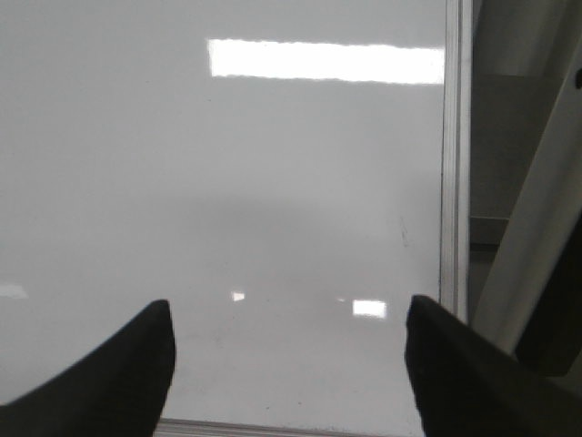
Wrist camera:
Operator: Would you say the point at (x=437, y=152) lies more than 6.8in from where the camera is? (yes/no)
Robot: yes
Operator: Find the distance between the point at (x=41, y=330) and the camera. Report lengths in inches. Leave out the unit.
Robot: 12.3
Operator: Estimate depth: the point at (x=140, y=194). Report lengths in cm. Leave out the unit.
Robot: 32.5
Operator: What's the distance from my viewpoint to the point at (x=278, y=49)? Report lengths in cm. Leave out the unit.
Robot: 33.8
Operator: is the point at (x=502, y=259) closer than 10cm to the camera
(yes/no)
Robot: no
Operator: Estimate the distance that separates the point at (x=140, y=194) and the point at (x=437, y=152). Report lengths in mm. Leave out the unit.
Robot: 220
